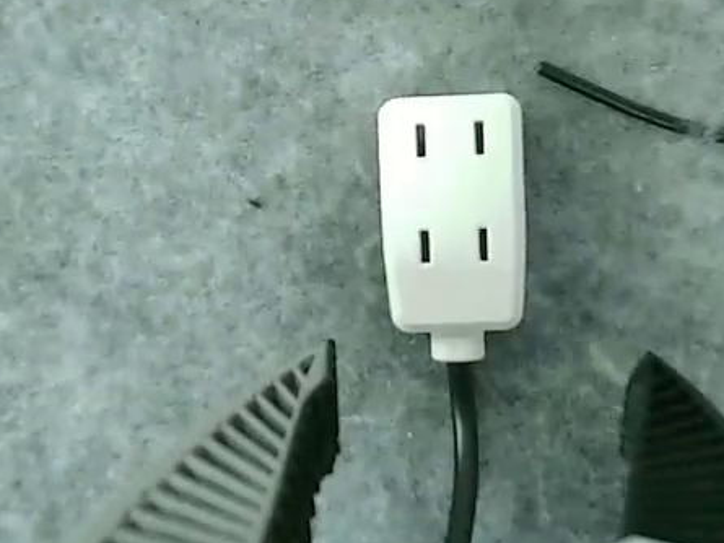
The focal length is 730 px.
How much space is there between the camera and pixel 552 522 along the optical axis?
0.165m

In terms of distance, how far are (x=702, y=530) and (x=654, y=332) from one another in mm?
90

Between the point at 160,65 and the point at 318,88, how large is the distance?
1.51 inches

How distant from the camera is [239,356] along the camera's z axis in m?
0.172

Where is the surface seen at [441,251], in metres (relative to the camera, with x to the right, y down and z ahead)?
(0.016, -0.004, 0.150)

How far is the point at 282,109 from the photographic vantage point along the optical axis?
0.176 meters

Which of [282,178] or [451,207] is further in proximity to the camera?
[282,178]

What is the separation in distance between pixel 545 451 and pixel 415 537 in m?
0.035

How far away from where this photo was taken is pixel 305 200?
0.174m

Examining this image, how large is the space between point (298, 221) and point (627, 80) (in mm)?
86

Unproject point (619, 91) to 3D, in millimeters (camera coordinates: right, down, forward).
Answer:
(62, -43, 171)

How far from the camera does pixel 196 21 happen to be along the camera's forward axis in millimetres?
179

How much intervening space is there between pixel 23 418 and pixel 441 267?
0.101 meters

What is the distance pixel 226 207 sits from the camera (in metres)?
0.175

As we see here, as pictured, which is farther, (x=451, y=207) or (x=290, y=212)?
(x=290, y=212)

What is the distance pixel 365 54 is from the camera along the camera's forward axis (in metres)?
0.176

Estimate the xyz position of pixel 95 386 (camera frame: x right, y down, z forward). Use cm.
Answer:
(-6.0, 2.6, 17.4)

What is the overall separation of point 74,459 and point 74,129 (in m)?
0.076

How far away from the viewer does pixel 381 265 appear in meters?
0.172

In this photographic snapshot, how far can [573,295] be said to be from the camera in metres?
0.168
